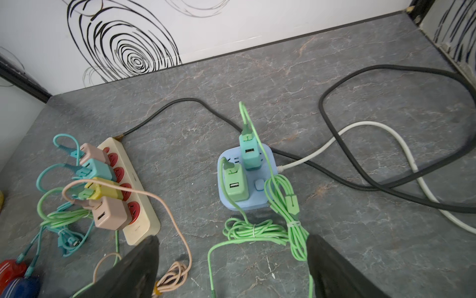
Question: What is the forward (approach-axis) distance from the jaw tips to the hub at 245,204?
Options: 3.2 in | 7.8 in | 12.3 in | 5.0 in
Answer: 5.0 in

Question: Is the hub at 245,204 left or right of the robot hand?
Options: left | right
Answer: right

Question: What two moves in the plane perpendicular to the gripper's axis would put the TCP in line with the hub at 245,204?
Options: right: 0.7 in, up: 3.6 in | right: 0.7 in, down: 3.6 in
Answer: right: 0.7 in, down: 3.6 in

